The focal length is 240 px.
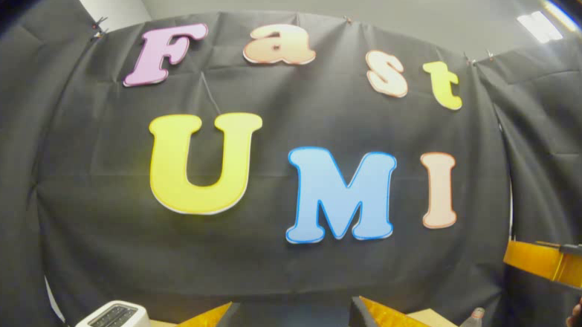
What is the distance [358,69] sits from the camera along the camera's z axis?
2.719ft

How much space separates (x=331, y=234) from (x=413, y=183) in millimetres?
366

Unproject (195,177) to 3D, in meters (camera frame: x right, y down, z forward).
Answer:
(-0.289, 0.043, 0.683)

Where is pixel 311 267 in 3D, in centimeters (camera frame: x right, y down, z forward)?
(6.1, 34.7, 64.2)

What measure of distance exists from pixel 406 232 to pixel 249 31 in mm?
1034

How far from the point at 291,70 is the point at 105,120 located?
2.312 ft

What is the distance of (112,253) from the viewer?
0.560 meters

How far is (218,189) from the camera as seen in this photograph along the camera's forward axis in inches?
26.08

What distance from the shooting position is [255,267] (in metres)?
0.622

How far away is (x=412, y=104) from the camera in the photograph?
2.730 ft

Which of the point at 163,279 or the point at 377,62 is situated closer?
the point at 163,279

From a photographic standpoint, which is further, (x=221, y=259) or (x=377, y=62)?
(x=377, y=62)

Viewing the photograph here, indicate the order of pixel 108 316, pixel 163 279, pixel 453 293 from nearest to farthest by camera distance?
pixel 108 316 → pixel 163 279 → pixel 453 293

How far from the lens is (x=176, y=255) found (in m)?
0.596

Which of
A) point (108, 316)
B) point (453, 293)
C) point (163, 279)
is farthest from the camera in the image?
point (453, 293)

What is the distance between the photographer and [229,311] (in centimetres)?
11.5

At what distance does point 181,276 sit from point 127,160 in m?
0.457

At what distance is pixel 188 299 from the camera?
1.871ft

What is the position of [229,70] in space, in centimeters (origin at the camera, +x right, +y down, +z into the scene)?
(-21.3, -38.2, 76.7)

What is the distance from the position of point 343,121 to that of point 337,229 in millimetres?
399

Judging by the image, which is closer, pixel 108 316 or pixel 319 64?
pixel 108 316

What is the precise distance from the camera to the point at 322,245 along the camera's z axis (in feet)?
2.171

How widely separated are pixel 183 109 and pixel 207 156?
0.689ft
